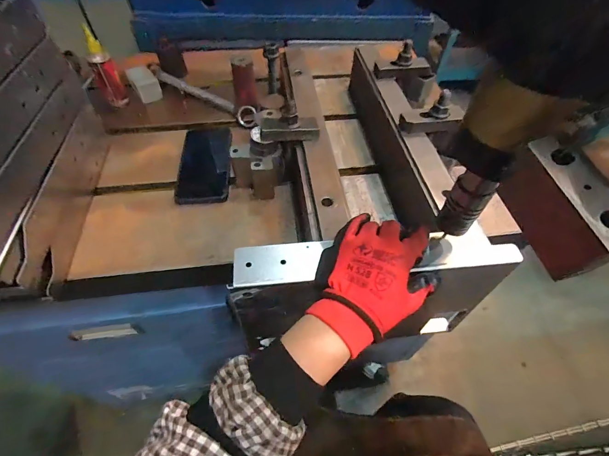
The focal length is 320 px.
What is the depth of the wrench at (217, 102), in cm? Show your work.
Edge pixels: (148, 67), (255, 114)
Actual size across the view ≈ 23.2 cm
Size in the image = √((255 − 148)² + (114 − 67)²) = 117 px
Distance from the camera = focal length × actual size / size in the image = 320 × 23.2 / 117 = 63.5 cm
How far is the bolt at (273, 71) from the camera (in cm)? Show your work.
Edge pixels: (271, 42), (271, 94)
Actual size across the view ≈ 8.6 cm
Size in the image = 94 − 42 = 52 px
Distance from the camera = focal length × actual size / size in the image = 320 × 8.6 / 52 = 52.9 cm
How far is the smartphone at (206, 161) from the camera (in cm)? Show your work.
Edge pixels: (203, 128), (203, 203)
Actual size across the view ≈ 12.1 cm
Size in the image = 203 − 128 = 75 px
Distance from the camera = focal length × actual size / size in the image = 320 × 12.1 / 75 = 51.6 cm
